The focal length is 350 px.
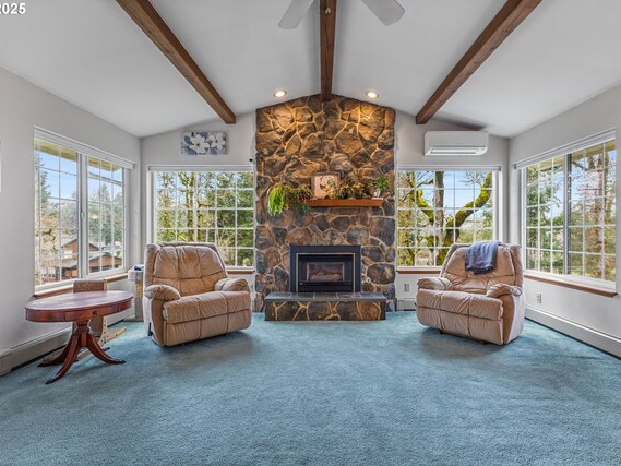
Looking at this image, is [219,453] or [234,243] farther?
[234,243]

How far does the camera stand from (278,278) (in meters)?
4.99

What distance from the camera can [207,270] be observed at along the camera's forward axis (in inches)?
164

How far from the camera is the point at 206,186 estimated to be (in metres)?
5.30

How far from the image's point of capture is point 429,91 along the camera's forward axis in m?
4.18

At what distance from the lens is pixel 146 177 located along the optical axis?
5174 mm

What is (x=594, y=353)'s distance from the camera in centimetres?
311

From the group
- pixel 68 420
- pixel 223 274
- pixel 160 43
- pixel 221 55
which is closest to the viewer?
pixel 68 420

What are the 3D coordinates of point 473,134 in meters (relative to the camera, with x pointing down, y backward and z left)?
(-1.31, -4.64, -2.17)

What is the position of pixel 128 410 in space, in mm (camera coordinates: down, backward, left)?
(1101, -2247, 1125)

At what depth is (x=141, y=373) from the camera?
2.82 metres

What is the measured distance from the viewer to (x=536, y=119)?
13.7 ft

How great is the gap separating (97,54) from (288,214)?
2746 mm

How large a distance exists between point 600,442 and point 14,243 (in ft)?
14.0

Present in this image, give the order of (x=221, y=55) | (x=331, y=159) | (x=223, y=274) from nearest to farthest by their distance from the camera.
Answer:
(x=221, y=55) < (x=223, y=274) < (x=331, y=159)

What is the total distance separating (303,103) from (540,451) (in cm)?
458

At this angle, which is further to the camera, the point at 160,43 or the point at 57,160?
the point at 57,160

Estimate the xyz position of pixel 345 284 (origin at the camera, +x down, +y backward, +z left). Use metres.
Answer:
(0.71, -4.90, -0.49)

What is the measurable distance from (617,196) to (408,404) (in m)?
2.72

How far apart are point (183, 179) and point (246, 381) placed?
11.6 feet

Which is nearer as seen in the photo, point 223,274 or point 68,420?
point 68,420

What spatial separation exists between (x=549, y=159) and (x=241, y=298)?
13.1 feet

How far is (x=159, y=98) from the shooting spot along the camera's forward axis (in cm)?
408
